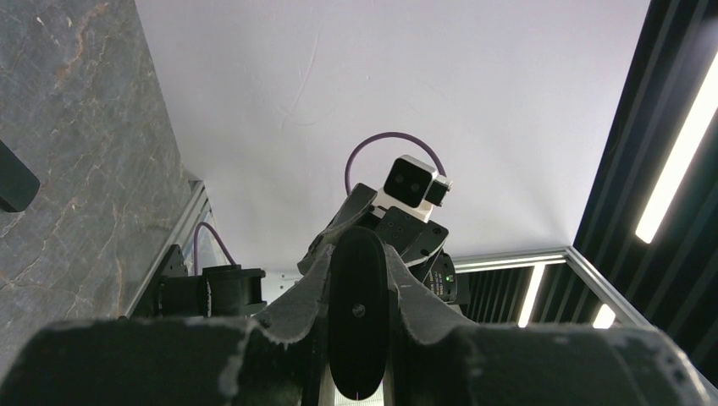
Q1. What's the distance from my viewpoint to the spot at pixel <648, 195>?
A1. About 202.0cm.

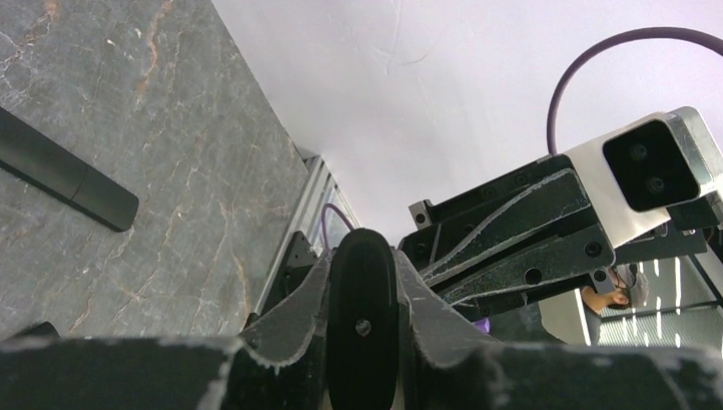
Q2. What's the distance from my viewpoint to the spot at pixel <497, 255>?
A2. About 21.2cm.

